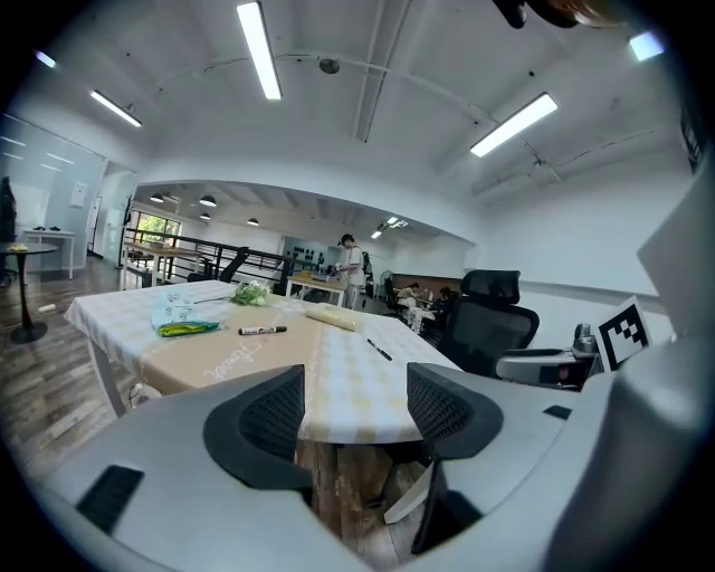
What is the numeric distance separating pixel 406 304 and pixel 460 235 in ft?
6.829

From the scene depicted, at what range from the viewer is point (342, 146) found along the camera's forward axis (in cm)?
268.3

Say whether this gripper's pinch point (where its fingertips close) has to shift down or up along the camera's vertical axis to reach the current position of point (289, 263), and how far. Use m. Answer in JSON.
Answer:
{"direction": "up", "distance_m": 0.454}

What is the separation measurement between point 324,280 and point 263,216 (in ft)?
13.078

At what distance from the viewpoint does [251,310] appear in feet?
2.028

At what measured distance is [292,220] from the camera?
200.18 inches

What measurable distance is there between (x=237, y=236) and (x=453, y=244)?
21.592 feet

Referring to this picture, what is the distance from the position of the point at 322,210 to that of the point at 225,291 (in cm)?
499.1

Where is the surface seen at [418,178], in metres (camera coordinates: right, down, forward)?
(1.221, -2.147, 2.943)

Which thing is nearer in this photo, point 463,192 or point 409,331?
point 409,331

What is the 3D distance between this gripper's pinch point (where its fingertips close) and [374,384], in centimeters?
29.2

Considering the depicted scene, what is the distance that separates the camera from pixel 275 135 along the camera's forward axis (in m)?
2.460

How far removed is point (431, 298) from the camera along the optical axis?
13.236 ft

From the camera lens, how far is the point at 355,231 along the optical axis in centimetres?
549.3

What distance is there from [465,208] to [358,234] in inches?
131.22

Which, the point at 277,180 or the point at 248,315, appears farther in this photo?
the point at 277,180

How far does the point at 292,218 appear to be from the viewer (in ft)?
16.648

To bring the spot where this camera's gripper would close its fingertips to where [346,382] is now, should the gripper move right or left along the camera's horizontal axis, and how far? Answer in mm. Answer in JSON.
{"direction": "left", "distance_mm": 30}

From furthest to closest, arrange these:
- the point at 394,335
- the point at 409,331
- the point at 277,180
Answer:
the point at 277,180 > the point at 409,331 > the point at 394,335

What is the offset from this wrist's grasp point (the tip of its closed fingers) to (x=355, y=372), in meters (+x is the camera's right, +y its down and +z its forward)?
(-0.011, 0.158, 0.272)

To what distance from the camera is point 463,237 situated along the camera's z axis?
317.8 cm

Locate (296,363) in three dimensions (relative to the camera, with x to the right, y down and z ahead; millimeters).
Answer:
(-141, 183, 362)

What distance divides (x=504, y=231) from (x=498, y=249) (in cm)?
39.0

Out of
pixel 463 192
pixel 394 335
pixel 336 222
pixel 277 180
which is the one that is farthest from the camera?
pixel 336 222

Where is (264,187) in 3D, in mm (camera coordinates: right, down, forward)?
(-1745, -1850, 2682)

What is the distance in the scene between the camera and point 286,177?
2633mm

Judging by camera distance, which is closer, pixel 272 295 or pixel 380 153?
pixel 272 295
